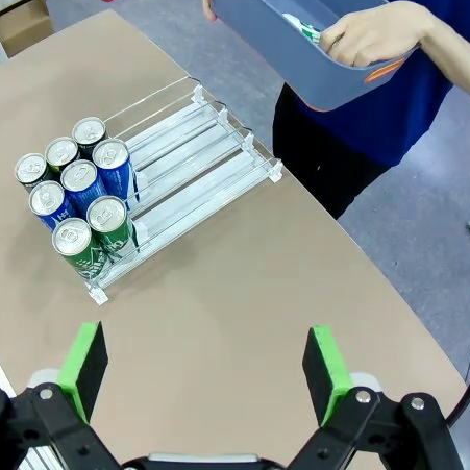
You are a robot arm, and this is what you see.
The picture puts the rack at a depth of 0.660 meters.
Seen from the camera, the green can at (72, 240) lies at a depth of 0.452 meters.
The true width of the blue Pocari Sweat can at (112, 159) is 0.045 meters.
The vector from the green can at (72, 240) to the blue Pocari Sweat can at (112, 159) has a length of 0.125 meters.
